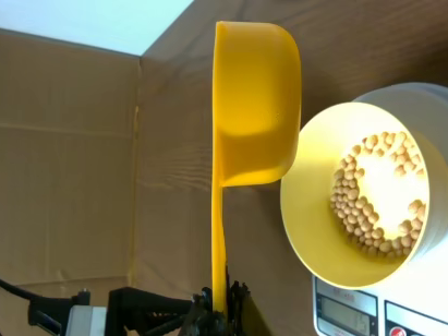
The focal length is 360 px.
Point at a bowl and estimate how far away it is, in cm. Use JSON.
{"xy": [353, 120], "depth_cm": 23.5}
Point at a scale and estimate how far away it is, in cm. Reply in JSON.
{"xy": [421, 326], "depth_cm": 24.3}
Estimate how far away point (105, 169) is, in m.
0.947
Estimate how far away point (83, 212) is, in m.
0.928
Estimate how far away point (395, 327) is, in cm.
26.2
